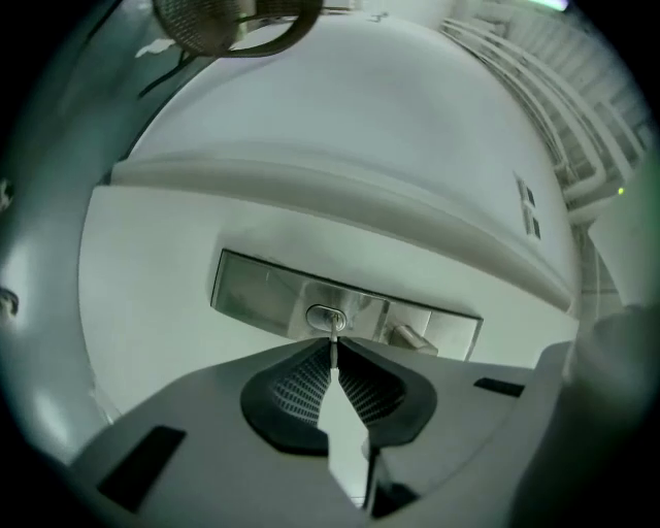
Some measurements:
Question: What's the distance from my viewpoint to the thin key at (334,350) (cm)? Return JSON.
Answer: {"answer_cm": 10.3}

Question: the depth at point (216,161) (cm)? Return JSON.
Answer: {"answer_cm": 19.9}

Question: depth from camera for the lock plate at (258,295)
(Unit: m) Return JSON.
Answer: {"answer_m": 0.143}

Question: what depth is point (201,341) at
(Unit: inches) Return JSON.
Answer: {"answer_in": 5.8}

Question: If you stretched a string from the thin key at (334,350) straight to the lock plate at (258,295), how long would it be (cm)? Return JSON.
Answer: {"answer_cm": 8.9}

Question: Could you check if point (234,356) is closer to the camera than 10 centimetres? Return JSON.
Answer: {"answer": false}

